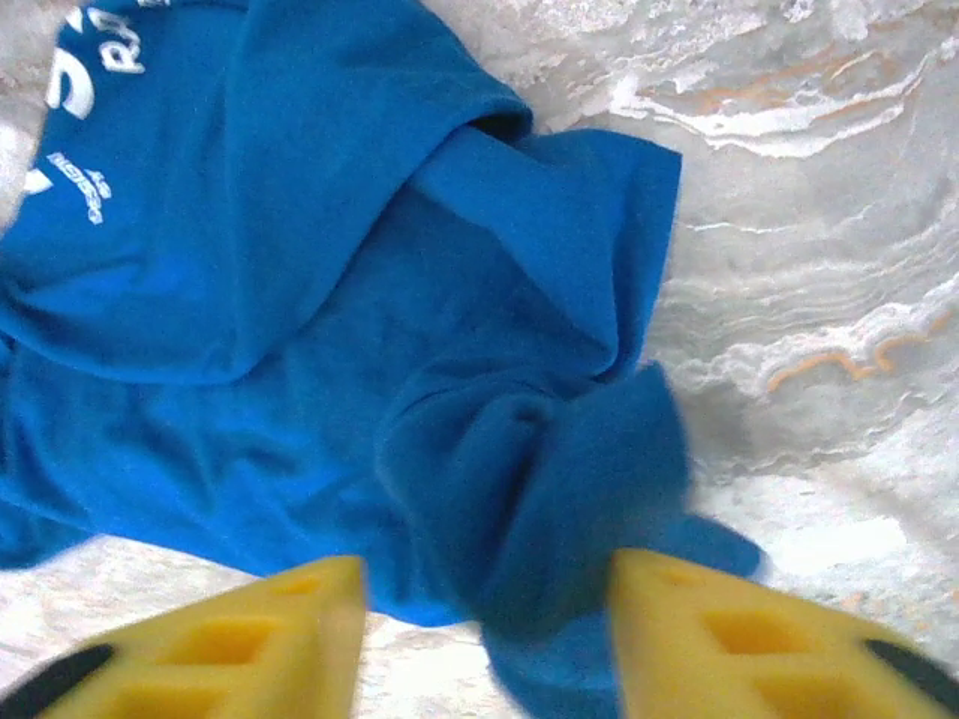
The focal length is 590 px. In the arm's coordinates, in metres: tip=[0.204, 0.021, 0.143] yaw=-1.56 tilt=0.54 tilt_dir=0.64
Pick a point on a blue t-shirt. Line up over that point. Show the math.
Blue t-shirt: pixel (324, 310)
Spot straight below the gripper: (488, 580)
Offset right in the picture ≈ -0.106 m
Offset up in the picture ≈ 0.055 m
Picture right, in the arm's axes = (cos(yaw), sin(yaw)) = (cos(-1.56), sin(-1.56)) = (0.011, -1.000)
Picture up, in the arm's axes = (-sin(yaw), cos(yaw)) = (1.000, 0.011)
Move = offset right * picture right + offset up * picture up = -0.106 * (0.011, -1.000) + 0.055 * (1.000, 0.011) = (0.054, 0.107) m
New position = tip + move = (0.204, 0.021) + (0.054, 0.107) = (0.258, 0.128) m
Length of the move = sqrt(0.054^2 + 0.107^2) = 0.120 m
Lined up before the move (within 0.02 m)? 0.120 >= 0.02, so no
